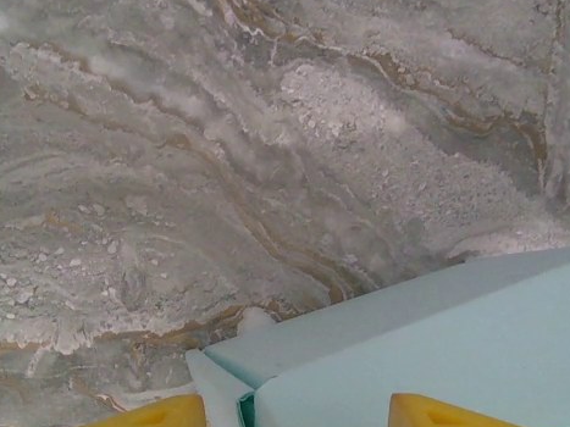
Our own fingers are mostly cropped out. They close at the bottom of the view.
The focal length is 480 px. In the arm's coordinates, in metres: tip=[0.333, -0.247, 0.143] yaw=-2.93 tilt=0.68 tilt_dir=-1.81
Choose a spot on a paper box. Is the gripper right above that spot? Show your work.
Paper box: at (536, 339)
Where the gripper would land: (272, 408)
Gap right in the picture ≈ 0.078 m
Gap up in the picture ≈ 0.014 m
Picture right, in the arm's axes = (cos(yaw), sin(yaw)) = (cos(-2.93), sin(-2.93)) = (-0.978, -0.210)
Picture up, in the arm's axes = (-sin(yaw), cos(yaw)) = (0.210, -0.978)
Move = gap right × picture right + gap up × picture up = 0.078 × (-0.978, -0.210) + 0.014 × (0.210, -0.978) = (-0.073, -0.030) m
New position = tip + move = (0.333, -0.247) + (-0.073, -0.030) = (0.260, -0.277) m
Distance to move = √((-0.073)² + (-0.030)²) = 0.079 m
Lined up (within 0.02 m)? 0.079 ≥ 0.02, so no
